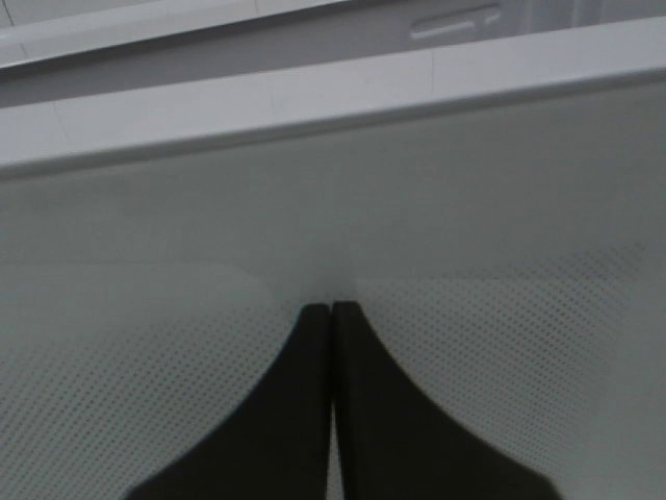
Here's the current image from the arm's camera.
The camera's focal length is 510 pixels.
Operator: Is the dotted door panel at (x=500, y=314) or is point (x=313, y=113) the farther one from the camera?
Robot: dotted door panel at (x=500, y=314)
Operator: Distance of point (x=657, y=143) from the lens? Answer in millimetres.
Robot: 110
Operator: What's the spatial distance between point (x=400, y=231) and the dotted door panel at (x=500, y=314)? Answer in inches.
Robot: 1.4
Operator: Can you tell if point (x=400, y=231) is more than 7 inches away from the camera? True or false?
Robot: False.
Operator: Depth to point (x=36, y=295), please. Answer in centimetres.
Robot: 10.9
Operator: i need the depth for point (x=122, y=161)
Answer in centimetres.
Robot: 9.7
